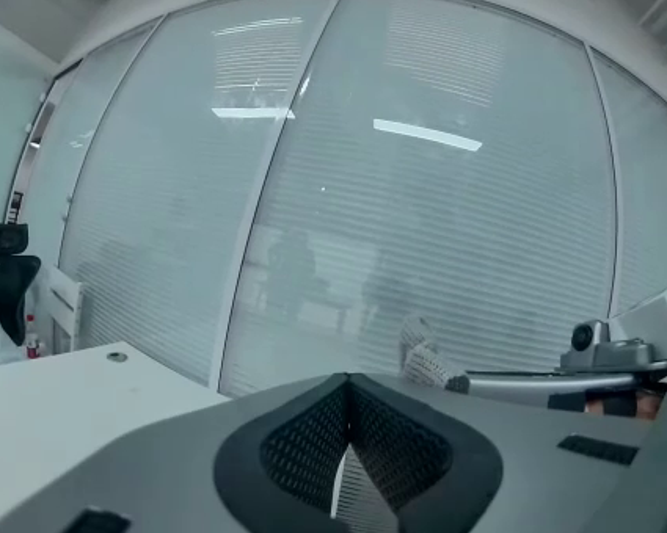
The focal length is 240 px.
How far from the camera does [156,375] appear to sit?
558mm

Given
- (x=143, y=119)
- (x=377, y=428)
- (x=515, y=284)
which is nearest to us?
(x=377, y=428)

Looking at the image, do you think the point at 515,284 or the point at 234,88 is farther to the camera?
the point at 234,88

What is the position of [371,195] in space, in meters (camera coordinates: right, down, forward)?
(0.093, -0.178, 0.569)

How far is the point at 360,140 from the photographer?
582 mm

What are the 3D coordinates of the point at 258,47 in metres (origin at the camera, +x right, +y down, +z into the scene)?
(-0.287, -0.807, 0.665)

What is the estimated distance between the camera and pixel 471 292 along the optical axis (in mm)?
519

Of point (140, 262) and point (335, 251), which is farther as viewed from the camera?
point (140, 262)

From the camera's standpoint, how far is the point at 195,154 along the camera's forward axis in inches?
26.14

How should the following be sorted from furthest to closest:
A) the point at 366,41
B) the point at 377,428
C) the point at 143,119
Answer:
the point at 143,119, the point at 366,41, the point at 377,428

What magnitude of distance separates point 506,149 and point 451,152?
6.66 inches

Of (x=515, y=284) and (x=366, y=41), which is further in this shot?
(x=366, y=41)

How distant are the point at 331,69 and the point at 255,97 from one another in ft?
0.85

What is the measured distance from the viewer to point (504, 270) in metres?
0.51

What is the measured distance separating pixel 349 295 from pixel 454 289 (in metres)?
0.25

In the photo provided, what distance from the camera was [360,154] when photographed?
0.58m

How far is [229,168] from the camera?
0.64 m

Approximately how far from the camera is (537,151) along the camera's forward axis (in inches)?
19.84

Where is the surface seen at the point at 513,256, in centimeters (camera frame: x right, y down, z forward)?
(45.2, -2.4, 50.5)

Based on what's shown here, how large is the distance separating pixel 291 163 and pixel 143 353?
2.469 ft

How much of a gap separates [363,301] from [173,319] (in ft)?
1.86

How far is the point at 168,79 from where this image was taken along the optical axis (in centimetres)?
73.3

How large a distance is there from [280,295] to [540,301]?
67.4cm
